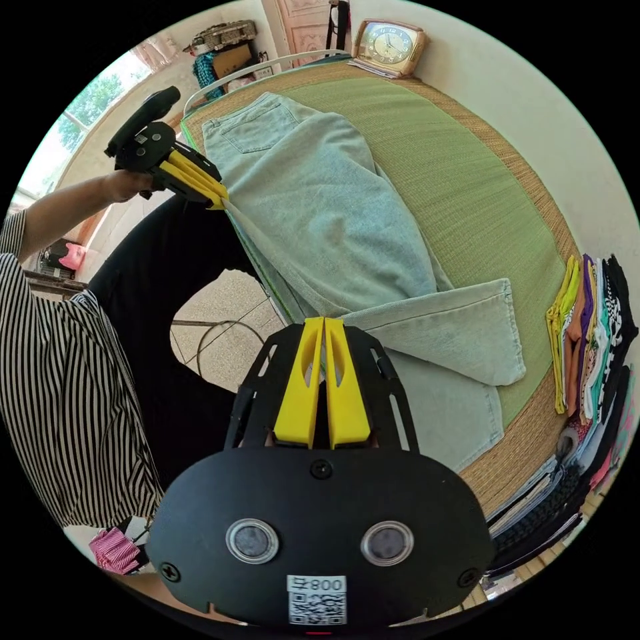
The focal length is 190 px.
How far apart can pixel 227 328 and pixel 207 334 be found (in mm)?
141

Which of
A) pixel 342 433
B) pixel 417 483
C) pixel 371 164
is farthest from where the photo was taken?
pixel 371 164

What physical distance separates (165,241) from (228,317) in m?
0.720

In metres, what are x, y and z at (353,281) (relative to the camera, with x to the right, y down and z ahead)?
(0.045, -0.054, 0.224)

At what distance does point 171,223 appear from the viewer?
9.45 inches

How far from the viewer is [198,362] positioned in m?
0.948

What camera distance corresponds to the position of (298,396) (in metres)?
0.072

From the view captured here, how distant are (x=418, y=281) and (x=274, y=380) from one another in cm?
20.6

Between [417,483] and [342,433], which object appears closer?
[417,483]

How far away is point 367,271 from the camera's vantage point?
8.74 inches

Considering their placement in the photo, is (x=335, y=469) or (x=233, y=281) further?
(x=233, y=281)

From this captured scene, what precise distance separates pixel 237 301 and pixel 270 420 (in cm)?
94.4

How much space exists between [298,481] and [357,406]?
36 mm

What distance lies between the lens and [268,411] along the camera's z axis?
0.066 metres

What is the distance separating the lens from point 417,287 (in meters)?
0.208

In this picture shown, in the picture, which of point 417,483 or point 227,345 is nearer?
point 417,483

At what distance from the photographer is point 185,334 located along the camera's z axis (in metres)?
0.955

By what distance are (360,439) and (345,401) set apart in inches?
0.64

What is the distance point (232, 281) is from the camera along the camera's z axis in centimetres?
90.3

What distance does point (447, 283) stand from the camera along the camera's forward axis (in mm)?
215

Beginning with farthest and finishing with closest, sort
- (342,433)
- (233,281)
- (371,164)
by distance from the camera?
(233,281), (371,164), (342,433)

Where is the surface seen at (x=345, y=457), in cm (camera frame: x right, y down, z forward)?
(0.8, 3.9, 4.7)

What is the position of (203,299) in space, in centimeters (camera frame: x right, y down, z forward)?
(-63.3, -14.6, 92.6)
